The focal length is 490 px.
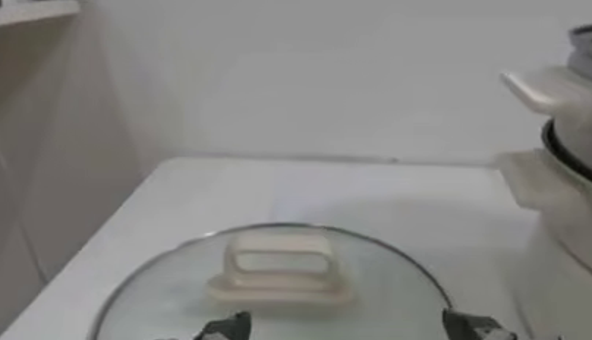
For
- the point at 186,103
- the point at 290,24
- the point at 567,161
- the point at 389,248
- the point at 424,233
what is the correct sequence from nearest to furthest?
the point at 567,161 < the point at 389,248 < the point at 424,233 < the point at 290,24 < the point at 186,103

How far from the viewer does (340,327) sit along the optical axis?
1.210 ft

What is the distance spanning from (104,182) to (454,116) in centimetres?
52.4

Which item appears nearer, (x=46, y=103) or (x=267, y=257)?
(x=267, y=257)

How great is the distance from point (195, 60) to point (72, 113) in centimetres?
20.2

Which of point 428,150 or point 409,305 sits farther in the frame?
point 428,150

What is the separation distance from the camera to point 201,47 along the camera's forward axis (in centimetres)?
66.2

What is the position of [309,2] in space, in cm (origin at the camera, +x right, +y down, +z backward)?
(1.8, -21.0, -62.7)

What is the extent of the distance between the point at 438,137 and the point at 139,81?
42.0 cm

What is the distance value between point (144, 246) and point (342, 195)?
0.237m

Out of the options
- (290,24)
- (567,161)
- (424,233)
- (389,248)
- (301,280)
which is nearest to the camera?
(567,161)

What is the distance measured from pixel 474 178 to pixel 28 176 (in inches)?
25.95

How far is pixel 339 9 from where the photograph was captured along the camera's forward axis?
0.625 meters

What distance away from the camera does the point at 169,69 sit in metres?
0.678

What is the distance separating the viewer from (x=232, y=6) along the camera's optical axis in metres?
0.640

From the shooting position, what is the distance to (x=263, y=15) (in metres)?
0.639

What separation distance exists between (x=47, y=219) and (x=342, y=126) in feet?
1.618

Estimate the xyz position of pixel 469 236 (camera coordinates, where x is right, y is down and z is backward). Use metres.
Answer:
(0.184, 0.070, -0.499)

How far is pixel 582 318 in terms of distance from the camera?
0.943ft

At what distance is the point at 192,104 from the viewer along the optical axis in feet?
2.270

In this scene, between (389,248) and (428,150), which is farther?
(428,150)

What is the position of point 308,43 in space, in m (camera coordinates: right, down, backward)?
(0.017, -0.164, -0.645)

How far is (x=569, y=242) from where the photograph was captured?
0.972 feet
